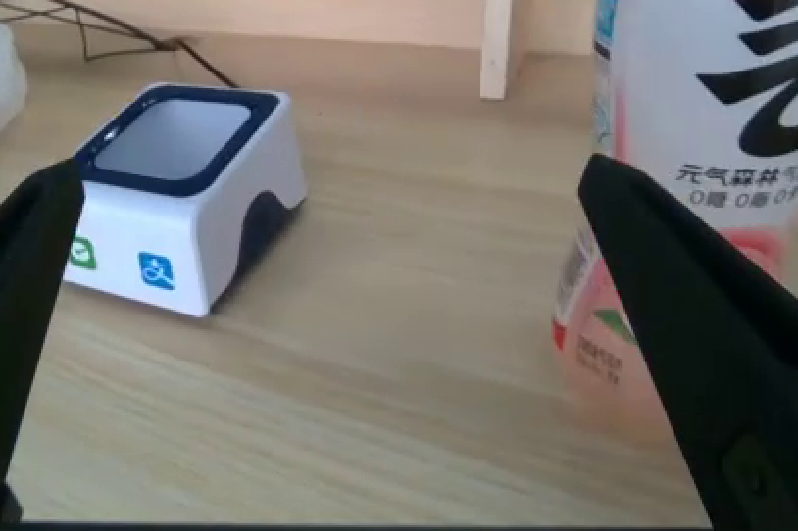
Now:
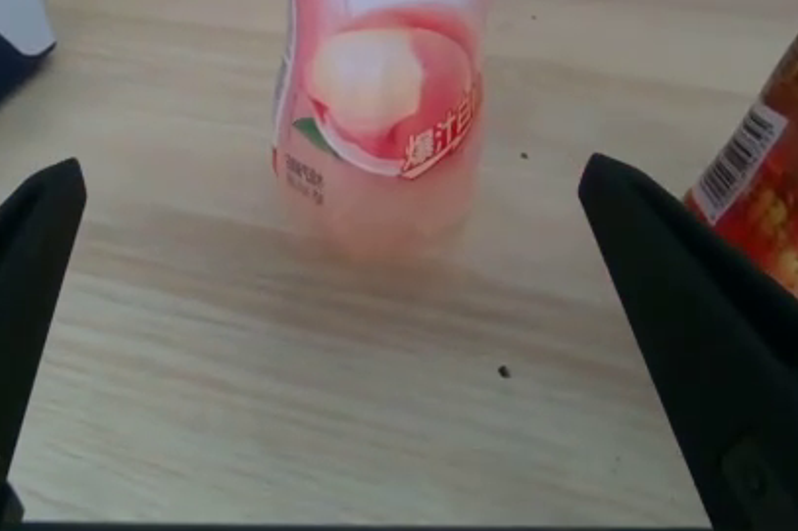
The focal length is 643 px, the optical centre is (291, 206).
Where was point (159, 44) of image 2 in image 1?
[393, 196]
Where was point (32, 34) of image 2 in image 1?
[293, 191]
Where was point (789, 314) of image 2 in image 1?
on the gripper
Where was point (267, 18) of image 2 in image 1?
[490, 172]
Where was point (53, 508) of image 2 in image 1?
out of view
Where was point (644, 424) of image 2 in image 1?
out of view
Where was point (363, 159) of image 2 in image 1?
hidden
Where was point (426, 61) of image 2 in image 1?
hidden
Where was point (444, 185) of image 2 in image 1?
hidden
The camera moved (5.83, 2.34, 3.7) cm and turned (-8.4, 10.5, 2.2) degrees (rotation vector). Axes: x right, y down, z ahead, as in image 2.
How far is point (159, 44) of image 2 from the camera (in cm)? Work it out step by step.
In image 1: (393, 196)
Lens distortion: small
With the camera's turn undone = (393, 196) rotated by (8.4, -10.5, -2.2) degrees = (272, 100)
Shift in x = 272 - 159 = 113 px
Pixels from centre = 272 - 291 = -19 px
Depth = (focal length × move right - pixels from centre × move ahead) / shift = (643 × 5.83 - (-19) × 3.7) / 113 = (3748.69 - (-70.3)) / 113 = 3818.99 / 113 = 33.8 cm
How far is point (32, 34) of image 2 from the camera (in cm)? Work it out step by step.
In image 1: (293, 191)
Lens distortion: small
With the camera's turn undone = (293, 191) rotated by (8.4, -10.5, -2.2) degrees = (170, 97)
Shift in x = 170 - 32 = 138 px
Pixels from centre = 170 - 291 = -121 px
Depth = (focal length × move right - pixels from centre × move ahead) / shift = (643 × 5.83 - (-121) × 3.7) / 138 = (3748.69 - (-447.7)) / 138 = 4196.39 / 138 = 30.4 cm
